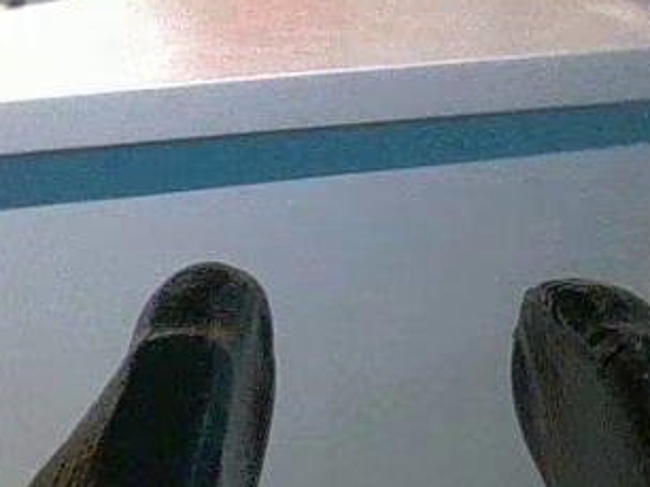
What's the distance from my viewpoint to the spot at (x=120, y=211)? 0.528 m
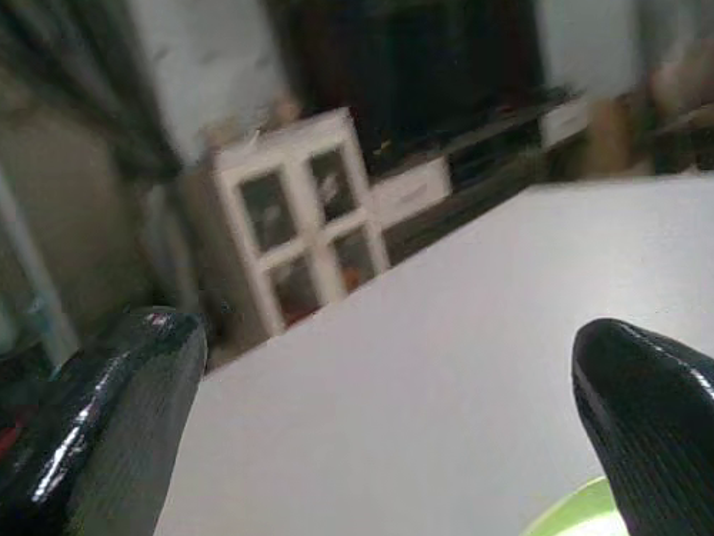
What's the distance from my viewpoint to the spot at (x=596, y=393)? 0.093 m
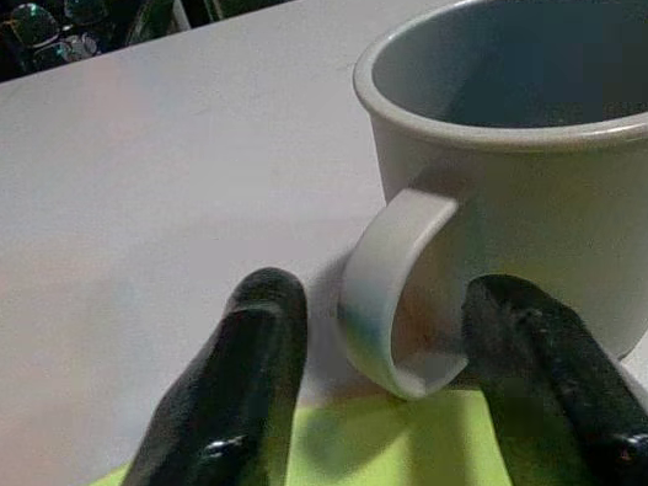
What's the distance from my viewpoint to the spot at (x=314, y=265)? 0.185 m
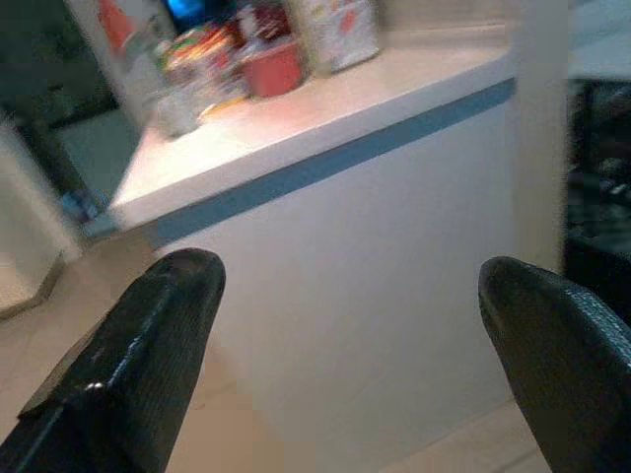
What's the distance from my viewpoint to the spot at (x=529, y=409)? 0.084 m
